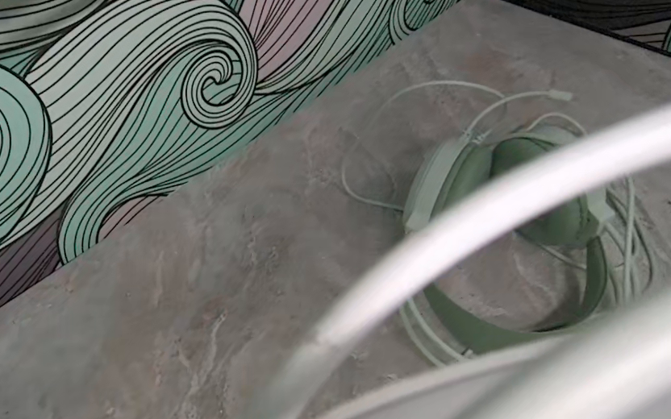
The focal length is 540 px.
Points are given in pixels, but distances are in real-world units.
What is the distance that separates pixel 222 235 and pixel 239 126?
0.572ft

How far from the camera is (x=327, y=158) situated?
69.7 centimetres

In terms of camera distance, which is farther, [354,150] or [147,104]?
[354,150]

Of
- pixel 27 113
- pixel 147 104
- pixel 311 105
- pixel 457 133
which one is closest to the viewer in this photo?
pixel 27 113

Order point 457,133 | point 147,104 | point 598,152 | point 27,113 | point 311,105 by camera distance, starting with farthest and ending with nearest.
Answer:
point 311,105 > point 457,133 > point 147,104 > point 27,113 > point 598,152

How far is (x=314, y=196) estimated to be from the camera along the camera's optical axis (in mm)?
656

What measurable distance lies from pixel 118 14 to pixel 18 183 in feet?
0.688

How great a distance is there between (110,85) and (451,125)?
0.407 meters

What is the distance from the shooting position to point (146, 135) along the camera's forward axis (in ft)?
2.146

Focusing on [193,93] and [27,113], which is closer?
[27,113]

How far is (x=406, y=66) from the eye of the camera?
80.0 centimetres

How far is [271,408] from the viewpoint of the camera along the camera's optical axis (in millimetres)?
74

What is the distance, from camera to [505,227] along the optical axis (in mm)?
67

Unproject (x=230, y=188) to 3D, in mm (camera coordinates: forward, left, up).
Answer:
(682, 137, 24)

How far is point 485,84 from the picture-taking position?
75.3 centimetres

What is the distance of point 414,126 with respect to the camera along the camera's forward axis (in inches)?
28.23

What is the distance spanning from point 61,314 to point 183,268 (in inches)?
5.98

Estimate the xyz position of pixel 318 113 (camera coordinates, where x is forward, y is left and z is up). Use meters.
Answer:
(0.757, 0.030, 0.119)

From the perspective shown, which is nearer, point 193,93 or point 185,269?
point 185,269

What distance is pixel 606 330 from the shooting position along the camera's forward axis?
50mm

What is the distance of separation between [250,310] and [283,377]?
0.494 metres

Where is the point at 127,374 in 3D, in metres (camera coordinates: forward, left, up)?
(0.515, 0.213, -0.158)

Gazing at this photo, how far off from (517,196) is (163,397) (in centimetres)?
49.9
